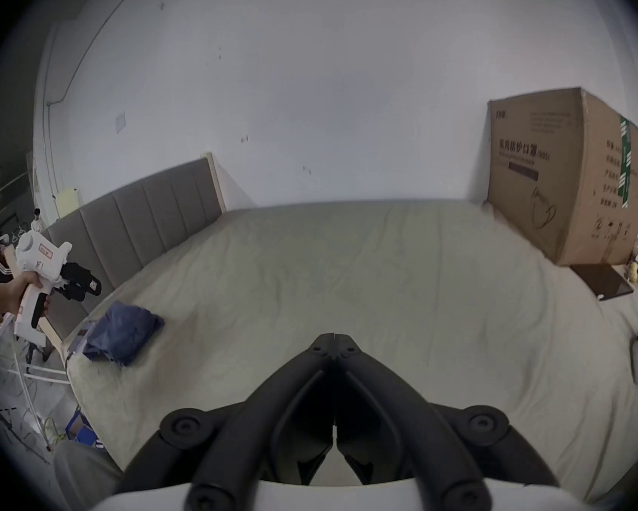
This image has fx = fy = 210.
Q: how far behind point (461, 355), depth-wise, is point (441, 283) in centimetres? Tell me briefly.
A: Estimated 14.9 centimetres.
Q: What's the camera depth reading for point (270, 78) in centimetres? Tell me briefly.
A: Somewhere near 81.5 centimetres.
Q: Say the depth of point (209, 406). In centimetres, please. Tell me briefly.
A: Point (209, 406) sits about 25.0 centimetres away.
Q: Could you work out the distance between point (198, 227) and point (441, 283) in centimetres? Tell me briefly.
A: That's roughly 113.8 centimetres.
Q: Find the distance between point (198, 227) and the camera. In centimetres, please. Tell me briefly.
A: 105.3 centimetres.
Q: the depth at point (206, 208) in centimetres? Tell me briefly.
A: 110.6 centimetres.
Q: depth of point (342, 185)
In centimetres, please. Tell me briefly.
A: The depth is 102.6 centimetres.
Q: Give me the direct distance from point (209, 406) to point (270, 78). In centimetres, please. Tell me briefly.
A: Roughly 124.0 centimetres in a straight line.
